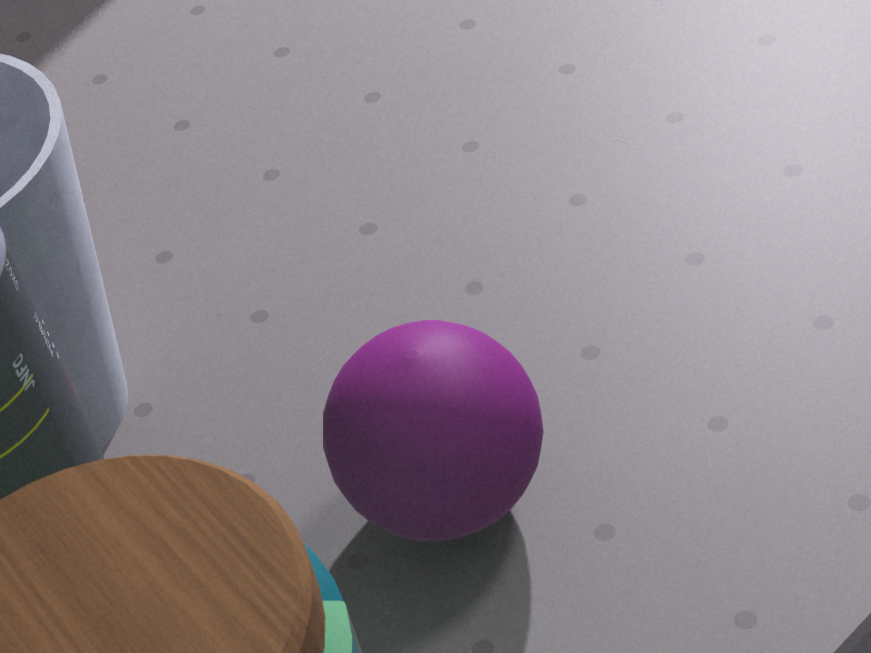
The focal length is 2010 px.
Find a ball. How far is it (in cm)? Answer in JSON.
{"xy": [432, 431], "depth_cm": 48.9}
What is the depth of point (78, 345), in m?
0.544
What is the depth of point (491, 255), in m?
0.602
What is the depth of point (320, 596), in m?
0.361
